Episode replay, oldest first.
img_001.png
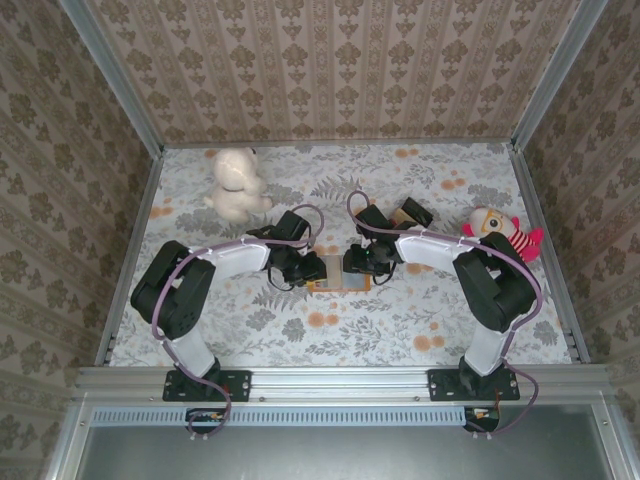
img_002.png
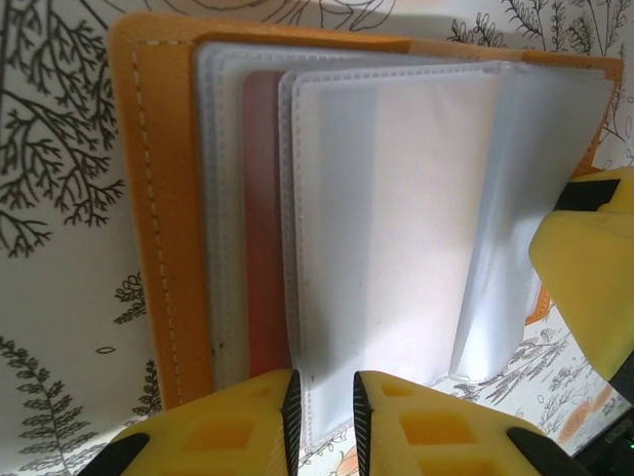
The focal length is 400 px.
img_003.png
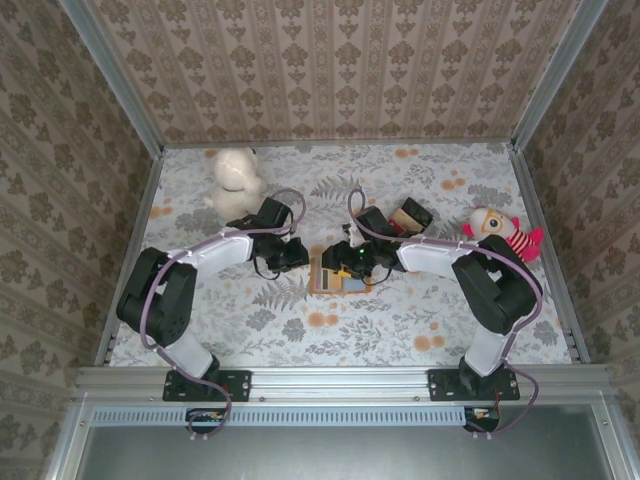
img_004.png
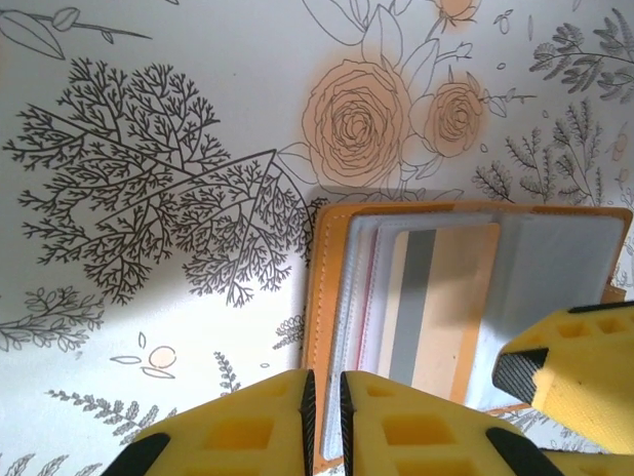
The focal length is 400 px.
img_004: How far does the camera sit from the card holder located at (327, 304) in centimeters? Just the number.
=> 12.8
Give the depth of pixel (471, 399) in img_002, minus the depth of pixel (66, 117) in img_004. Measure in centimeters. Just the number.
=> 9.1
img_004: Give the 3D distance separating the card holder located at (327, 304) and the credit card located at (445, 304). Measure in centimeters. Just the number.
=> 5.3
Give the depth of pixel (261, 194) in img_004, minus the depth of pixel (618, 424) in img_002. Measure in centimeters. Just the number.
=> -25.3
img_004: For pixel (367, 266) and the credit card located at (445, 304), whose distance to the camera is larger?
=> credit card located at (445, 304)
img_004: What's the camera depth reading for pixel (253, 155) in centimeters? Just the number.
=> 11.2
